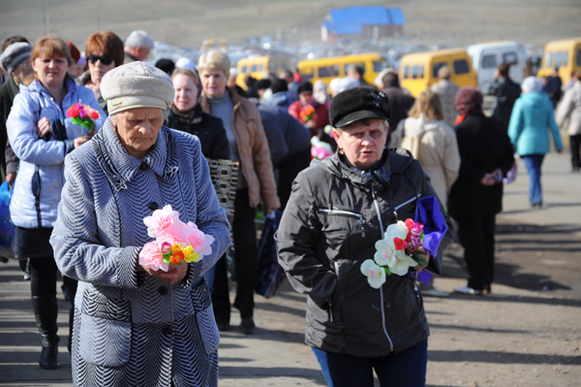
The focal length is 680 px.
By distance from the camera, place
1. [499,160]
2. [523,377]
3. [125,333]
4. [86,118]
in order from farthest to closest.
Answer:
[499,160] > [523,377] > [86,118] > [125,333]

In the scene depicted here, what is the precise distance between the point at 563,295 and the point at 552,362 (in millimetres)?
2093

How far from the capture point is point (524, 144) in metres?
11.0

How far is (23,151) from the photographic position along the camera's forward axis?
4121 mm

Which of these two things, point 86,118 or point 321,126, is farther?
point 321,126

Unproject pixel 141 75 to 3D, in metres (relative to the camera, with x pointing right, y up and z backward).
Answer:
(-0.56, 0.44, -2.57)

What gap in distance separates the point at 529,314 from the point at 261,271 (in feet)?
8.81

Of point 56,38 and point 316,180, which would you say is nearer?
point 316,180

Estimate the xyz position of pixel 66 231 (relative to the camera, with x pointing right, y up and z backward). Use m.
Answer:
(-0.84, -0.14, -2.56)

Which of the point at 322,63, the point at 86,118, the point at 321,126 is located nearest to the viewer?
the point at 86,118

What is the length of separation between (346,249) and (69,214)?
1.12 m

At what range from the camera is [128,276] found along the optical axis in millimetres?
2467

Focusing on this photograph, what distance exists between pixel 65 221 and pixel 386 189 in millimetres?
1302

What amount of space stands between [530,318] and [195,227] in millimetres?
4856

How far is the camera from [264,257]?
5891mm

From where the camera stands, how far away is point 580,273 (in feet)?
25.9

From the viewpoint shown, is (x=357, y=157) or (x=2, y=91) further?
(x=2, y=91)

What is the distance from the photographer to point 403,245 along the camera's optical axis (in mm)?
2697

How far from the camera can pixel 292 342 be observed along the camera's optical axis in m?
5.53

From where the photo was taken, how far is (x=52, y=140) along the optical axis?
14.0ft

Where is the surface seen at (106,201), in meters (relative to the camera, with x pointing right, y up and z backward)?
(-0.69, -0.03, -2.55)

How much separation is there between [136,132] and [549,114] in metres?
9.66

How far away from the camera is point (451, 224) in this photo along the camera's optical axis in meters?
3.08
